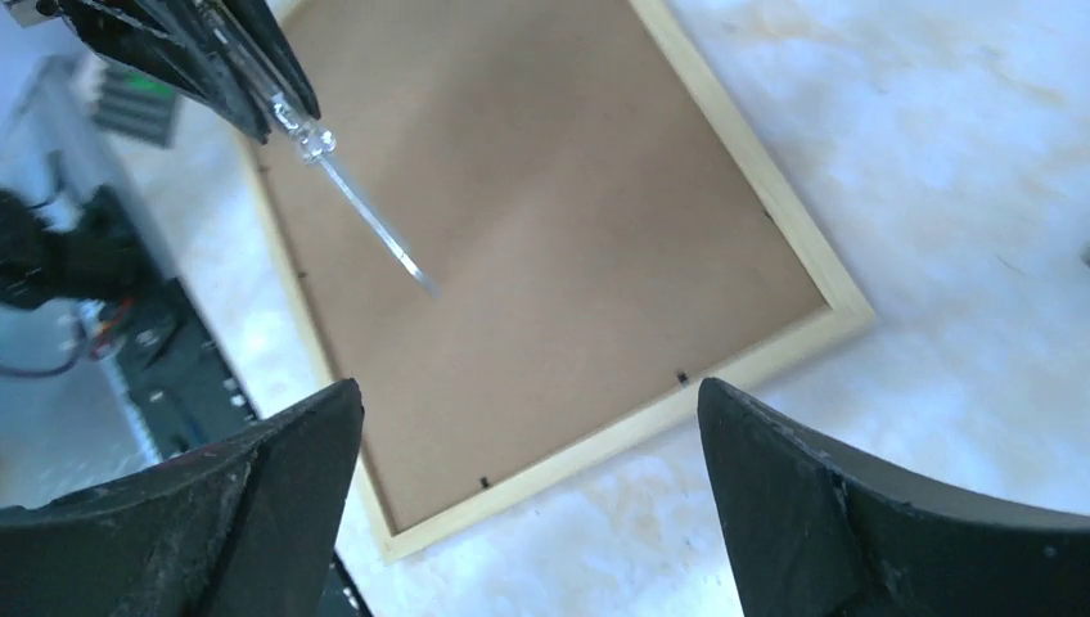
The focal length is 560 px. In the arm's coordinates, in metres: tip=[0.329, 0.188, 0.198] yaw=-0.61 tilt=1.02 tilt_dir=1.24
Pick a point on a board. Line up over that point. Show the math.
Board: at (550, 148)
Spot straight below the gripper: (662, 377)
Error right in the picture ≈ -0.069 m
Error up in the picture ≈ 0.142 m
Picture right, in the arm's axes = (cos(yaw), sin(yaw)) = (cos(-0.61), sin(-0.61)) = (0.820, -0.573)
Picture up, in the arm's axes = (-sin(yaw), cos(yaw)) = (0.573, 0.820)
Move = error right × picture right + error up × picture up = -0.069 × (0.820, -0.573) + 0.142 × (0.573, 0.820) = (0.025, 0.156) m
Goal = tip + move = (0.329, 0.188) + (0.025, 0.156) = (0.354, 0.344) m
Distance to move = √(0.025² + 0.156²) = 0.158 m
Already lined up (within 0.02 m)? 0.158 ≥ 0.02, so no
